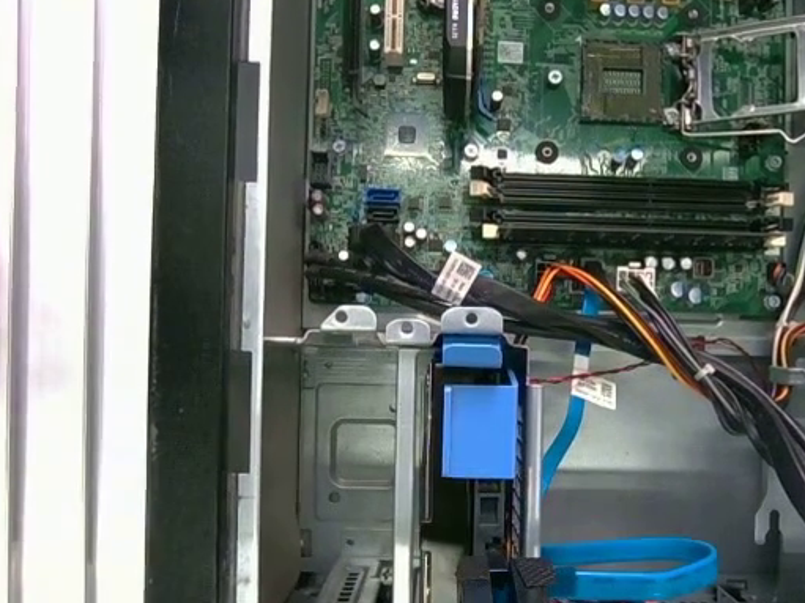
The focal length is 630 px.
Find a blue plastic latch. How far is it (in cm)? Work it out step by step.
Pixel: (481, 413)
Opposite edges: (479, 477), (481, 384)
Span in the image = sqrt((481 - 479)^2 + (477 - 384)^2) = 93 px
Real span: about 2.6 cm
Distance from the camera = focal length * real span / span in the image = 630 * 2.6 / 93 = 17.6 cm
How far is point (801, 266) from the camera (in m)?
0.318
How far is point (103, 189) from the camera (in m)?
0.332
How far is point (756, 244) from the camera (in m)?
0.314
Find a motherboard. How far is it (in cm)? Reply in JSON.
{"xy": [504, 106], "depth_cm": 32.1}
